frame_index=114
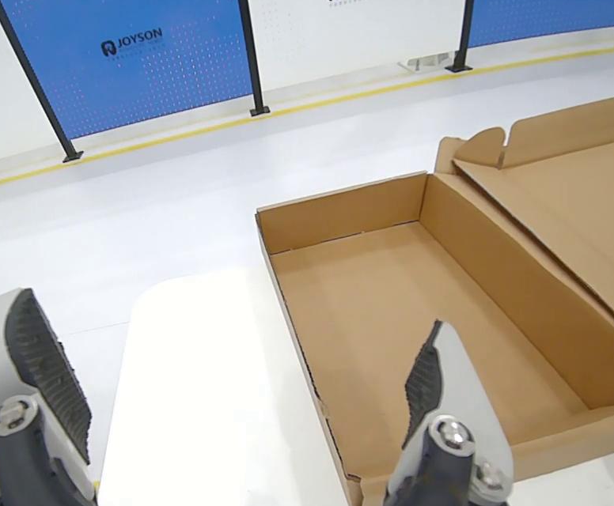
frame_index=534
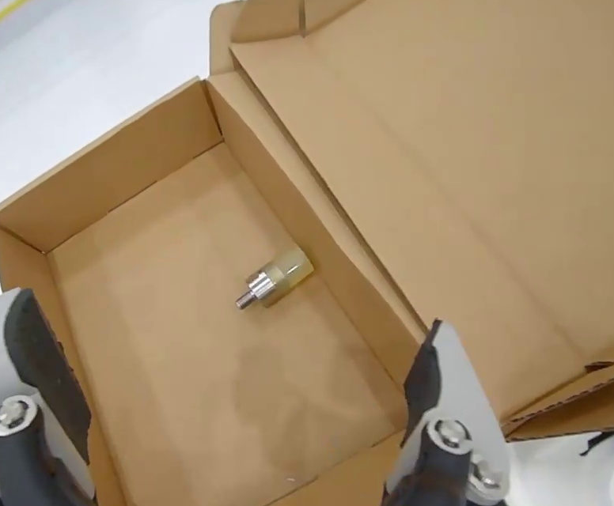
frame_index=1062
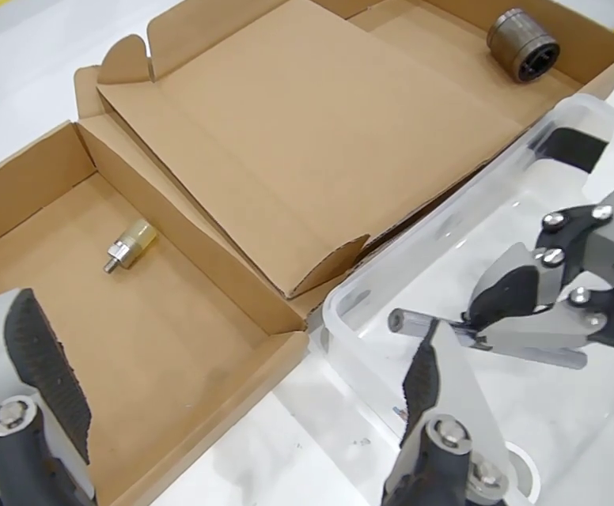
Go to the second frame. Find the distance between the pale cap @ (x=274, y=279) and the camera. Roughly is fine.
1 ft.
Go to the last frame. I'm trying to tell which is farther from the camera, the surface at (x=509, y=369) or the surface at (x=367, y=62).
The surface at (x=367, y=62).
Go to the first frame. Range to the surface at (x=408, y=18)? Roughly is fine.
9 ft.
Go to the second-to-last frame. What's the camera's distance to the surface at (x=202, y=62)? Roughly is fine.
5 ft.
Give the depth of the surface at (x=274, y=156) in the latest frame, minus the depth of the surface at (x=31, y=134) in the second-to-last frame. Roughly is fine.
-4 ft.
